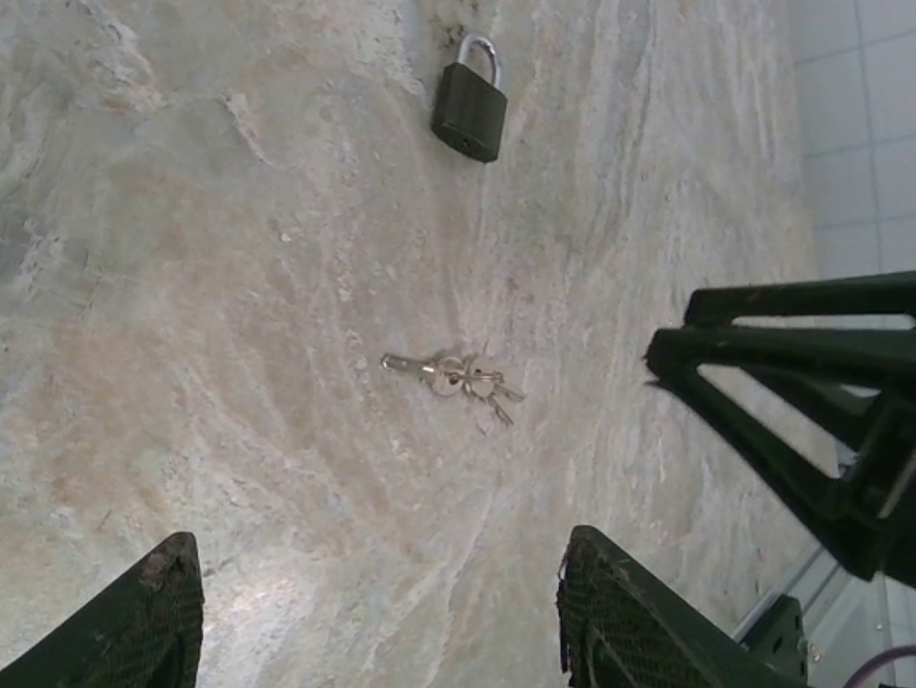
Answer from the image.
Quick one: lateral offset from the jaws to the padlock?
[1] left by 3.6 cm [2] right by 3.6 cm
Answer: 2
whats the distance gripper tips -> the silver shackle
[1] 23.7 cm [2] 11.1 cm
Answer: 1
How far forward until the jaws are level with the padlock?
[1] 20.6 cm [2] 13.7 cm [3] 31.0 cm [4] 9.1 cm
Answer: 1
